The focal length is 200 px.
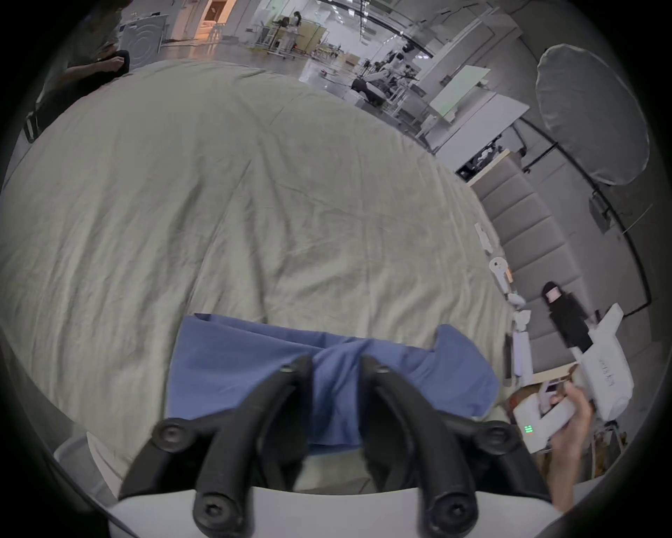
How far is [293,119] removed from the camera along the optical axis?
0.378m

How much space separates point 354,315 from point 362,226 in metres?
0.147

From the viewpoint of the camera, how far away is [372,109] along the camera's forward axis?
8.774 ft

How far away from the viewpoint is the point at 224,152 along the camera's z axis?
0.240m

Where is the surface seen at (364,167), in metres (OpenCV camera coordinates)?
(0.065, -0.235, 0.415)

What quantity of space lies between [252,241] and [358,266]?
0.461ft

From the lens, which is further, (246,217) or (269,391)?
(246,217)

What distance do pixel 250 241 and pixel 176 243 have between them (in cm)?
8.4

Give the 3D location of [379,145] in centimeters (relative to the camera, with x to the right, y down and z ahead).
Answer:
(13.5, -39.2, 53.9)

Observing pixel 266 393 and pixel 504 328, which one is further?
pixel 504 328

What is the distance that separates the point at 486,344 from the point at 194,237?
587 mm

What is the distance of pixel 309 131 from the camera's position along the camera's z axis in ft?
1.247

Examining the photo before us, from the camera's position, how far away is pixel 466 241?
0.534 meters

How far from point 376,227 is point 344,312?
0.552ft

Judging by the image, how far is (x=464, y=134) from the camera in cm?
217.9

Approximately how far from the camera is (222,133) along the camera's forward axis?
25.5 centimetres

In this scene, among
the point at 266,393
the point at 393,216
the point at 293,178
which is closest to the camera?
the point at 266,393

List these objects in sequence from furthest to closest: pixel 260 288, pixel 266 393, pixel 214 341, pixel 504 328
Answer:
pixel 504 328
pixel 260 288
pixel 214 341
pixel 266 393

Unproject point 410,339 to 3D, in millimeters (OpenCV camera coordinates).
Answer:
(106, 99, 261)

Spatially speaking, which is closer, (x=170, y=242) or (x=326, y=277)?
(x=170, y=242)

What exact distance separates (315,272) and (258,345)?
108mm

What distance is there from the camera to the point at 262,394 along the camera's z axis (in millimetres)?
67

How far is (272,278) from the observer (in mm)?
206
